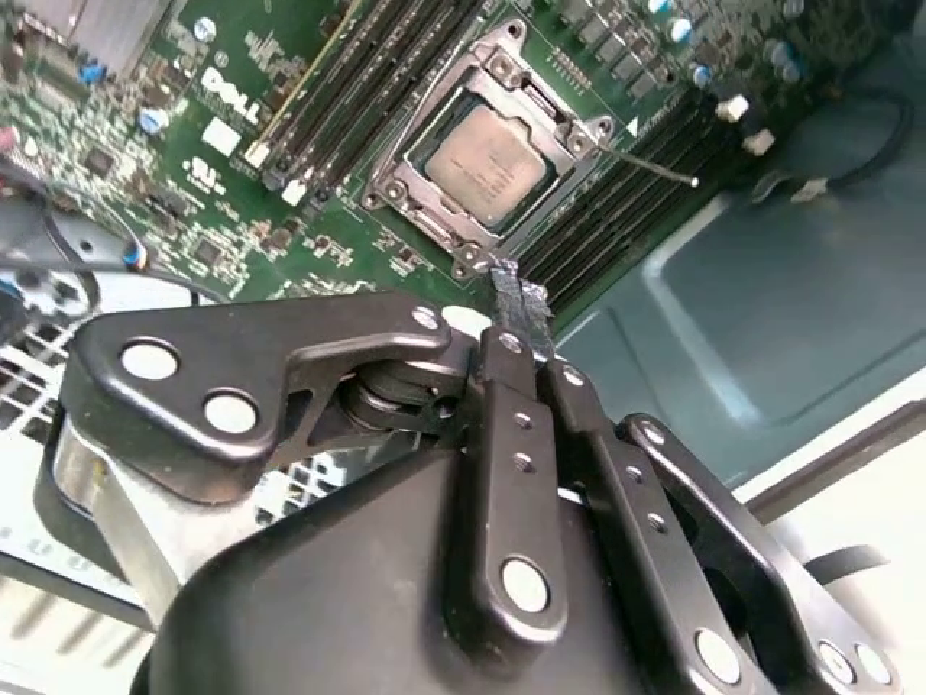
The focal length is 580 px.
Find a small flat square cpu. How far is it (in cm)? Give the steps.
Pixel: (491, 161)
Endpoints: (454, 200), (523, 128)
Size in pixels = √((523 - 454)² + (200 - 128)²) = 100 px
Physical size ≈ 4.3 cm
Distance from the camera = focal length · physical size / size in pixels = 580 · 4.3 / 100 = 24.9 cm
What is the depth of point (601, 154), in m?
0.26
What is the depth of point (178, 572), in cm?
6.0
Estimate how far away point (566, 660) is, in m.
0.06
